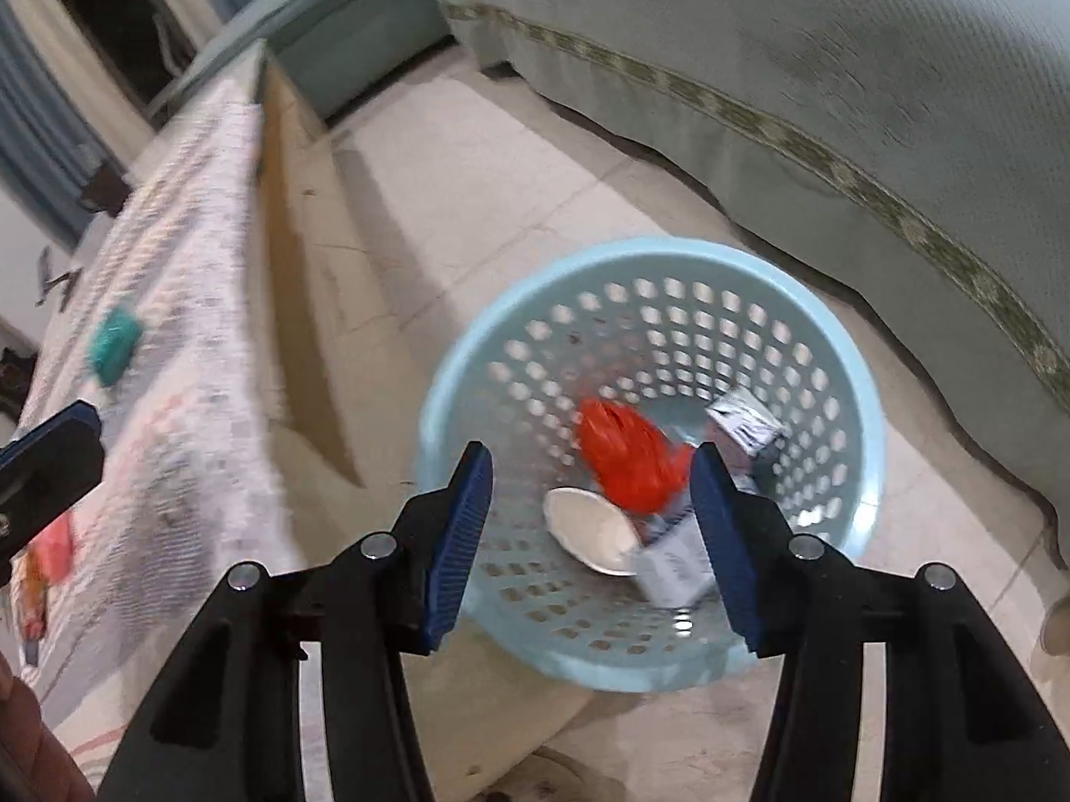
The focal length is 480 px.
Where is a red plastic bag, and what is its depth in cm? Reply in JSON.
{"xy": [632, 450], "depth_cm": 39.5}
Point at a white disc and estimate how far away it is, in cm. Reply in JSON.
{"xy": [589, 523], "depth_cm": 37.1}
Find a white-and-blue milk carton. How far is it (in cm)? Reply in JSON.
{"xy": [678, 566], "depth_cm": 32.2}
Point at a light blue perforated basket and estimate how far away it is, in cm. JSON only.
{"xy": [844, 380], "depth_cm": 24.1}
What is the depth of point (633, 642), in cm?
22.8
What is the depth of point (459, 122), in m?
0.91
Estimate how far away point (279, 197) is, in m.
0.44
